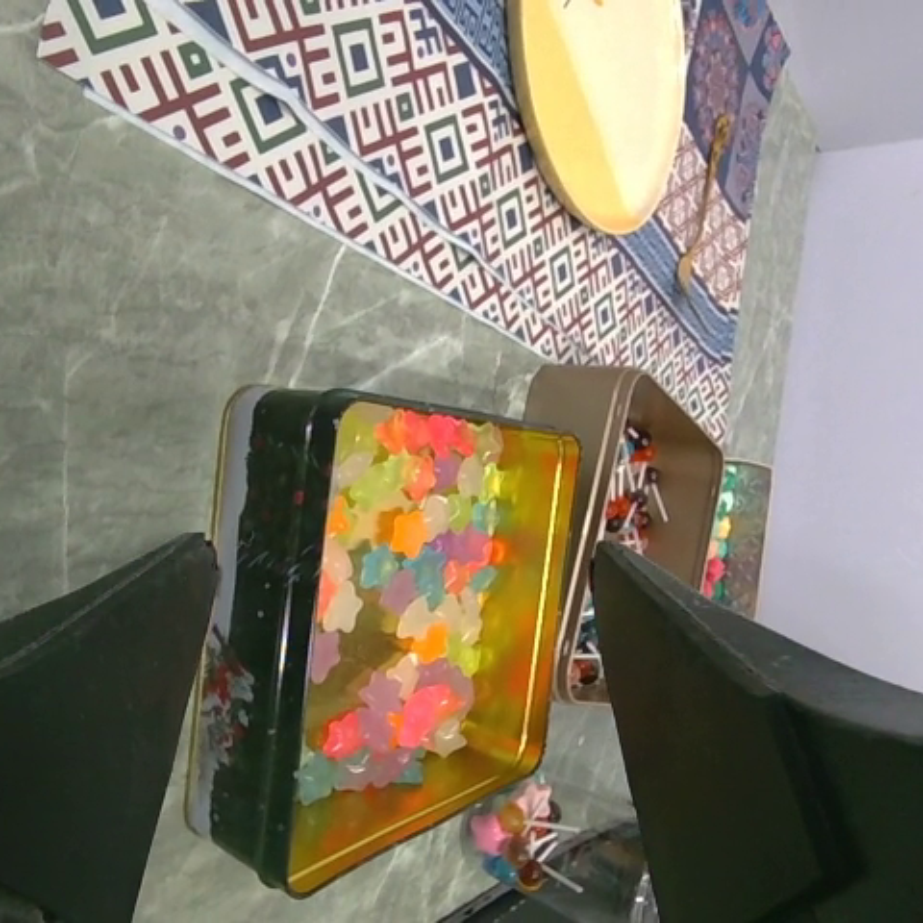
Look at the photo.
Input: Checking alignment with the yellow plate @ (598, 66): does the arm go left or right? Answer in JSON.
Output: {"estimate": "right"}
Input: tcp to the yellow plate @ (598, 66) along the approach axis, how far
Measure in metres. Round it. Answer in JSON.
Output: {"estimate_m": 0.37}
